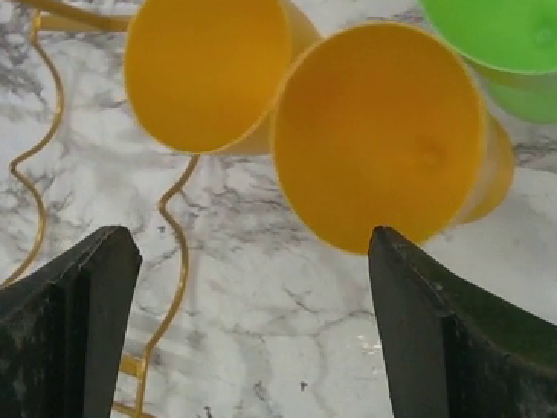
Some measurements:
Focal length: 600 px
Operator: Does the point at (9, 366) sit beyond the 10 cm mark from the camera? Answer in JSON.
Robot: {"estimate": false}
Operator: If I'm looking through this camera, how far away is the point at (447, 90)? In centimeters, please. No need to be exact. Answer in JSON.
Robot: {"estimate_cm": 22}
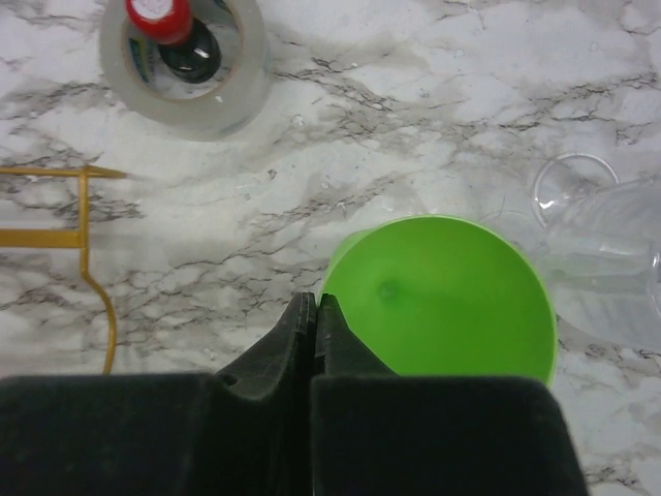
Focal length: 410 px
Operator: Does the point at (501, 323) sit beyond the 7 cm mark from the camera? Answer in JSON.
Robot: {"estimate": true}
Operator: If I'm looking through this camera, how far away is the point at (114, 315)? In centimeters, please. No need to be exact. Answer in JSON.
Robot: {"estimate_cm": 29}
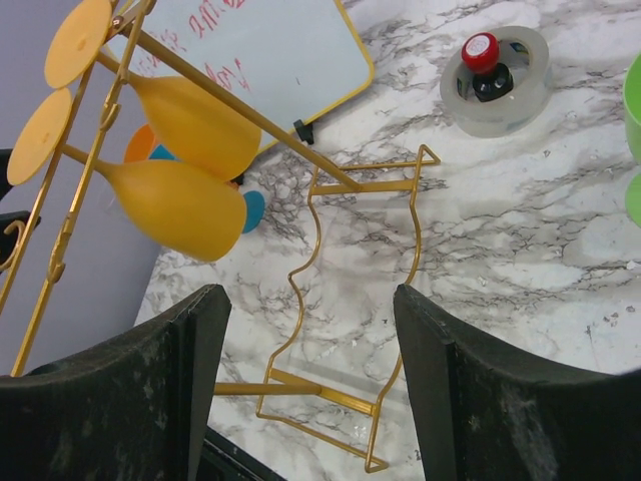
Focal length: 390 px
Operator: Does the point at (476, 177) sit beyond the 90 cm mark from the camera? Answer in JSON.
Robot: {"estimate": false}
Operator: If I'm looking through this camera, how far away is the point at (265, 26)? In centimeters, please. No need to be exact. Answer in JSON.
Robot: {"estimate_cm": 53}
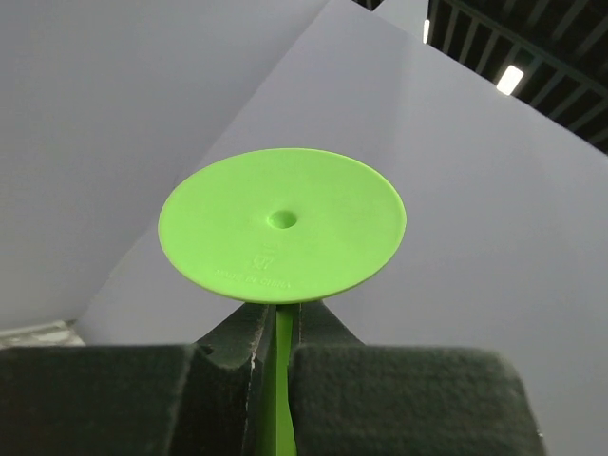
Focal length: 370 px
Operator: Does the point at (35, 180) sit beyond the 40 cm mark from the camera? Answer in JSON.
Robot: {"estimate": true}
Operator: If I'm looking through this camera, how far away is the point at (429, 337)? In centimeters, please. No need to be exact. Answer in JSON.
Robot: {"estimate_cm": 66}
